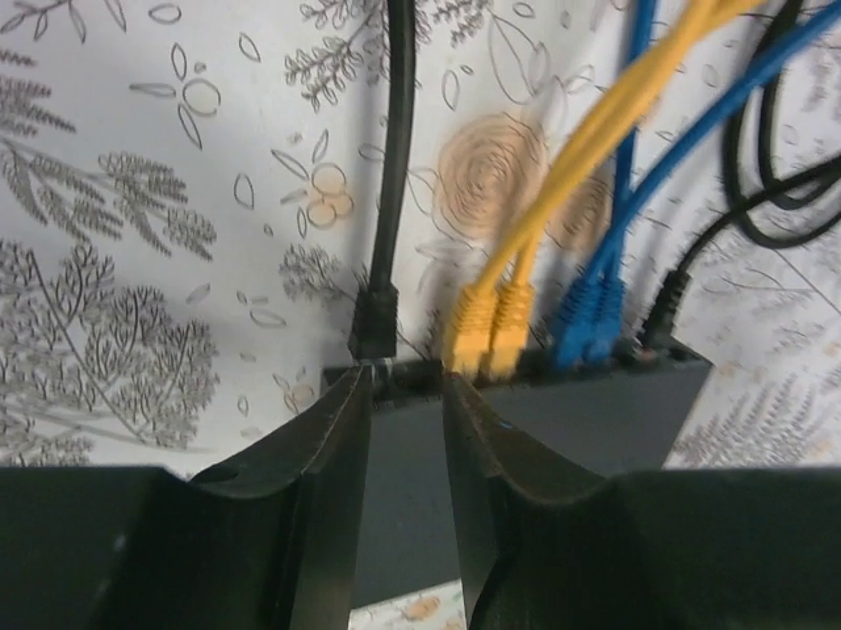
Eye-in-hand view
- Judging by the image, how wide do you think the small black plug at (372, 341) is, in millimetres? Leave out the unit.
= 13
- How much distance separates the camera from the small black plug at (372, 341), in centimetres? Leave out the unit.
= 15.8
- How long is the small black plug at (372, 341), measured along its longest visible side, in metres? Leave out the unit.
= 0.022
